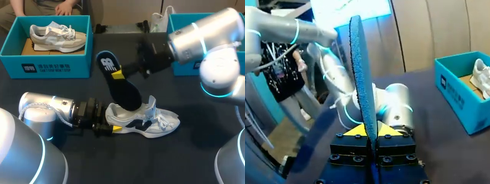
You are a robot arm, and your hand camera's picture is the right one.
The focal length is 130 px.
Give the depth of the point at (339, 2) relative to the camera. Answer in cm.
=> ~134.8 centimeters
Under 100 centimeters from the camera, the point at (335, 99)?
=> yes
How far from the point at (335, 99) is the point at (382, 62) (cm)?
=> ~155.4 centimeters
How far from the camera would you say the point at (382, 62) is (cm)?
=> ~191.0 centimeters
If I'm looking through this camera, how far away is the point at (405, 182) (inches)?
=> ~2.2 inches
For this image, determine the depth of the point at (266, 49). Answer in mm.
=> ~742 millimeters
